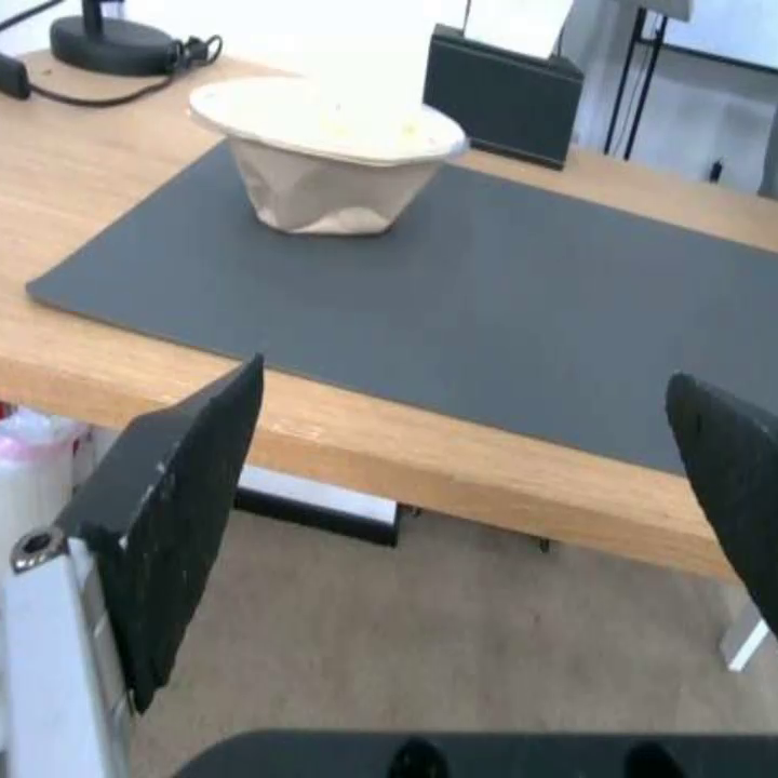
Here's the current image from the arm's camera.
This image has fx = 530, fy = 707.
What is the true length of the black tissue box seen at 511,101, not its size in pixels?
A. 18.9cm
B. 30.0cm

A. 18.9cm

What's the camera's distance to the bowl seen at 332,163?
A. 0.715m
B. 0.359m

B. 0.359m

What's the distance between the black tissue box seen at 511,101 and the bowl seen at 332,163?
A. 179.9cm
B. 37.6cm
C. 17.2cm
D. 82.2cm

B. 37.6cm

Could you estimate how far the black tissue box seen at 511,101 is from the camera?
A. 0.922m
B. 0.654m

B. 0.654m

